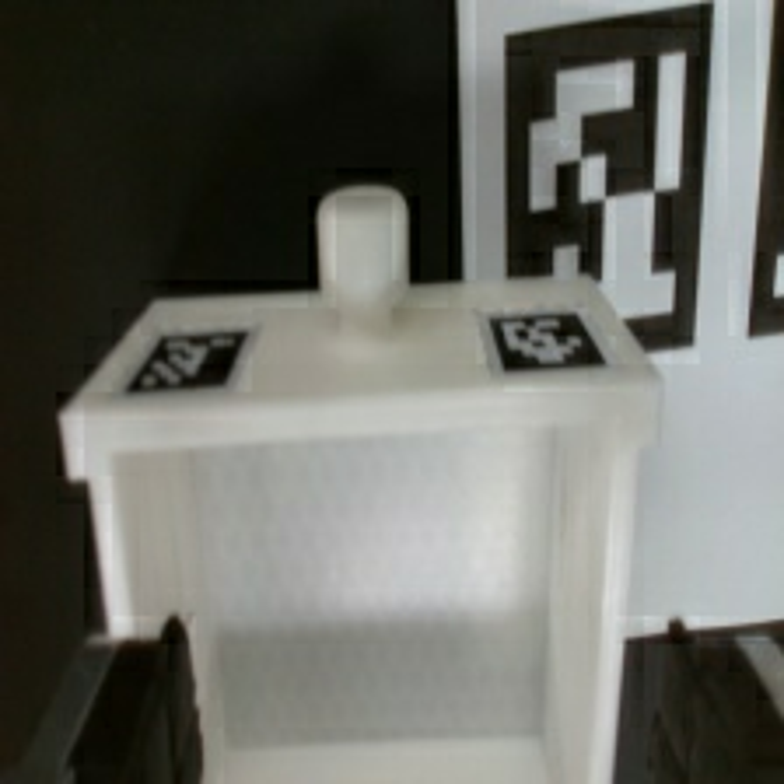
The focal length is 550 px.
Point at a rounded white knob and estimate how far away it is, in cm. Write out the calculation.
Position in the image: (362, 232)
Edge pixels: (320, 260), (407, 260)
Size in pixels = 407 − 320 = 87 px
Actual size ≈ 1.8 cm
Distance from the camera = focal length × actual size / size in pixels = 550 × 1.8 / 87 = 11.4 cm
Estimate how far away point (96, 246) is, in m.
0.142
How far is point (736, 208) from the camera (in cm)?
13.9
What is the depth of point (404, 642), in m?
0.161
